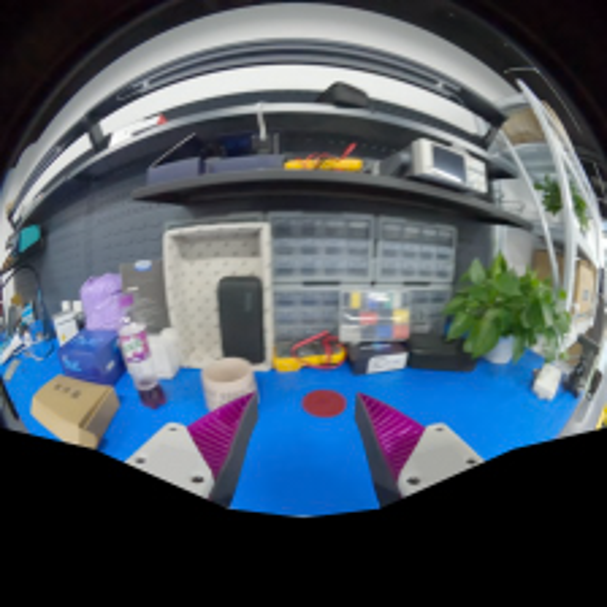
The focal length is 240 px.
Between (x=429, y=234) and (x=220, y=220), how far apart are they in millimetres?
575

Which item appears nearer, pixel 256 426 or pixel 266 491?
pixel 266 491

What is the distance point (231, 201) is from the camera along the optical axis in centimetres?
69.0

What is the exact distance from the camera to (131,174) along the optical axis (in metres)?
0.61

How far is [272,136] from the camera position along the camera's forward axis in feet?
1.72

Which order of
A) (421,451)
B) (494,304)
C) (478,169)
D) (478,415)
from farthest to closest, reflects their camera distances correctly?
1. (494,304)
2. (478,169)
3. (478,415)
4. (421,451)

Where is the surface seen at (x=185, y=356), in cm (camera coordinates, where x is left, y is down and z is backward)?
(31.2, 14.2, -55.9)

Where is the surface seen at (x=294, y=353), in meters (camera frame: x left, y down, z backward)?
(0.025, 0.125, -0.571)

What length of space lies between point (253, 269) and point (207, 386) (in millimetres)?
308

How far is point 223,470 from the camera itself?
2.91 inches

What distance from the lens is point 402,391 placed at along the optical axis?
1.547 feet

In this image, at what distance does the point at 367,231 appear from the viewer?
0.58 meters

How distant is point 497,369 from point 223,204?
987mm

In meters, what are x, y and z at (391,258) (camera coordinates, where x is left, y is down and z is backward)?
(-0.238, -0.119, -0.611)

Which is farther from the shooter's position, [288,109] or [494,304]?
[494,304]

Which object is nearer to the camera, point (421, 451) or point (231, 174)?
point (421, 451)

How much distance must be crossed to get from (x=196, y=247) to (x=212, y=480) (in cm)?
58.1

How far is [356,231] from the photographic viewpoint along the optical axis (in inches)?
23.01

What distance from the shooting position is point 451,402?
0.41 m

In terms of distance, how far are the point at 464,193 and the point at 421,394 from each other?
1.665 feet

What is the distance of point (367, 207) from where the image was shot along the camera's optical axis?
719mm

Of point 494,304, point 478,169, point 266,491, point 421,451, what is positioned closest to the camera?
point 421,451

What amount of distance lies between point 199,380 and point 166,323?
0.19 metres
